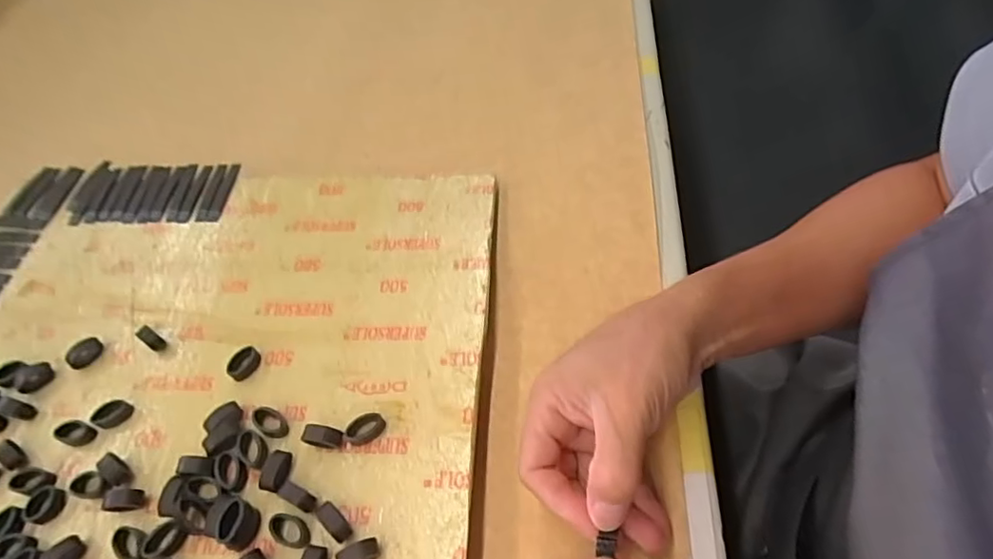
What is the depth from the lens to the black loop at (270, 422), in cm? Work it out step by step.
Edge pixels: (252, 422), (288, 422)
Actual span parallel to the image plane ≈ 2.1 cm
Apparent span = 288 - 252 = 36 px
Focal length ≈ 590 px
Distance from the camera = focal length * actual span / apparent span = 590 * 2.1 / 36 = 34.4 cm
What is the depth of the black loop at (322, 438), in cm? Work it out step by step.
Edge pixels: (302, 432), (344, 442)
Actual span parallel to the image plane ≈ 2.4 cm
Apparent span = sqrt((344 - 302)^2 + (442 - 432)^2) = 43 px
Distance from the camera = focal length * actual span / apparent span = 590 * 2.4 / 43 = 32.9 cm
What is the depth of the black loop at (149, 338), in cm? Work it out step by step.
Edge pixels: (139, 327), (165, 350)
Actual span parallel to the image plane ≈ 2.3 cm
Apparent span = sqrt((165 - 139)^2 + (350 - 327)^2) = 35 px
Distance from the camera = focal length * actual span / apparent span = 590 * 2.3 / 35 = 38.8 cm
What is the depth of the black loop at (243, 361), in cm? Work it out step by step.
Edge pixels: (257, 350), (230, 377)
Actual span parallel to the image plane ≈ 2.4 cm
Apparent span = sqrt((257 - 230)^2 + (377 - 350)^2) = 38 px
Distance from the camera = focal length * actual span / apparent span = 590 * 2.4 / 38 = 37.3 cm
